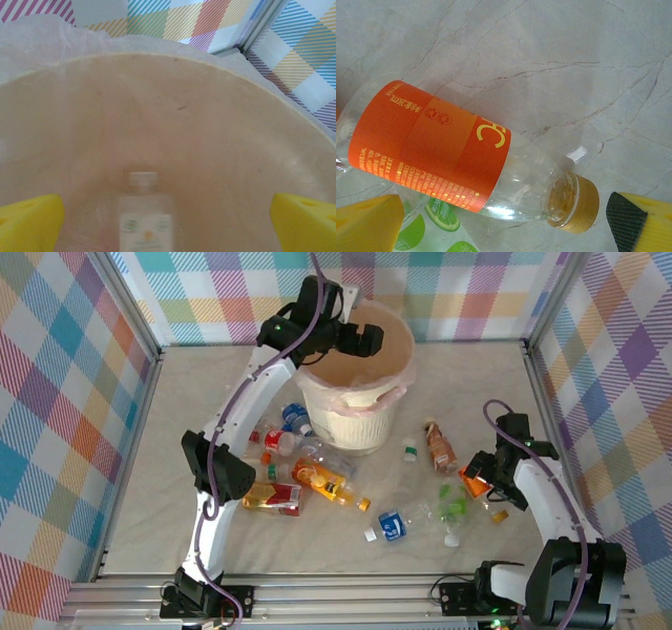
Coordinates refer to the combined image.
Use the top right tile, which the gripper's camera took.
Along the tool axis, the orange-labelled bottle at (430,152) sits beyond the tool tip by 2 cm.
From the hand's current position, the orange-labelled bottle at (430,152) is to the left.
